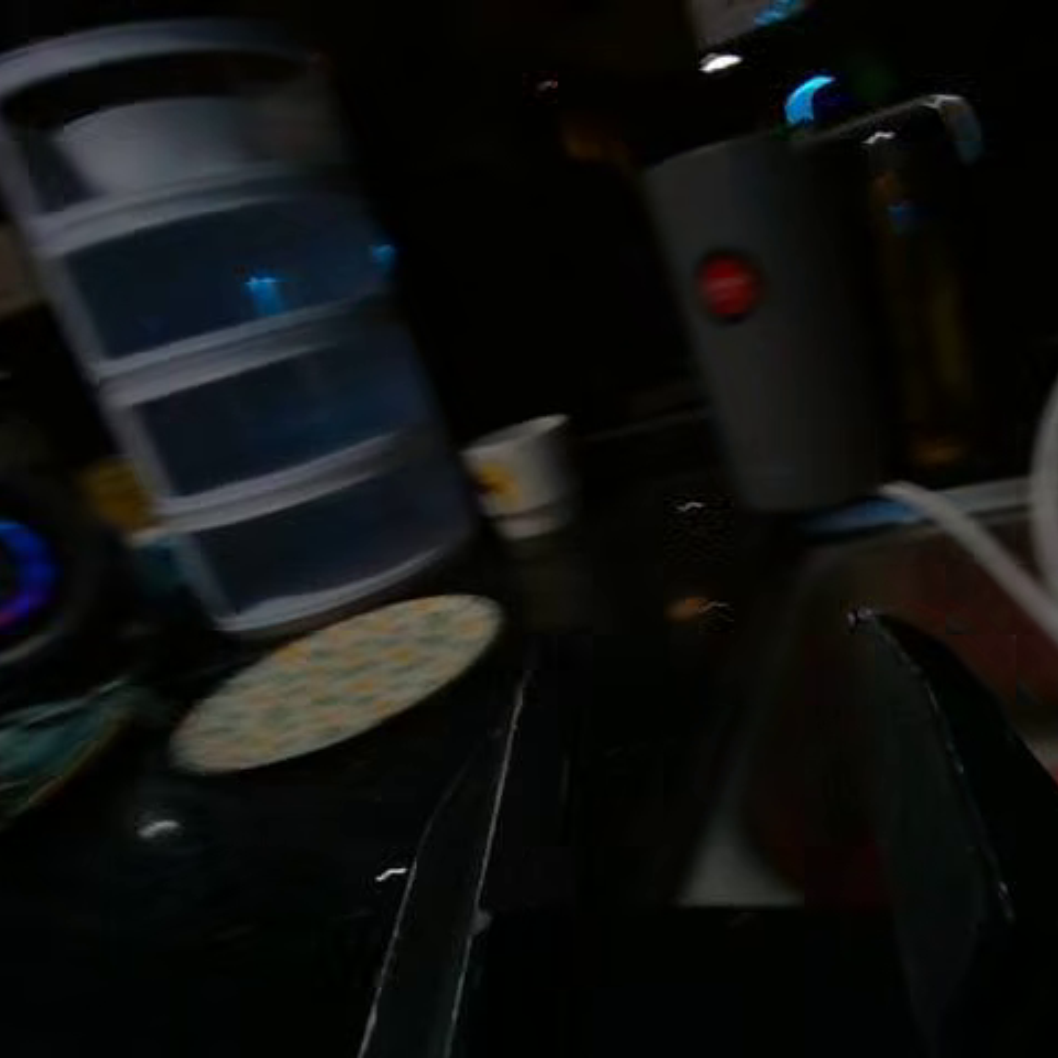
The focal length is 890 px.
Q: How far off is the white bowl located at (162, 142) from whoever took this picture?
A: 62.4 cm.
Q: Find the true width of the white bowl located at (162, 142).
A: 5.6 cm.
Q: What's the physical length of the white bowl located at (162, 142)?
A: 12.8 cm.
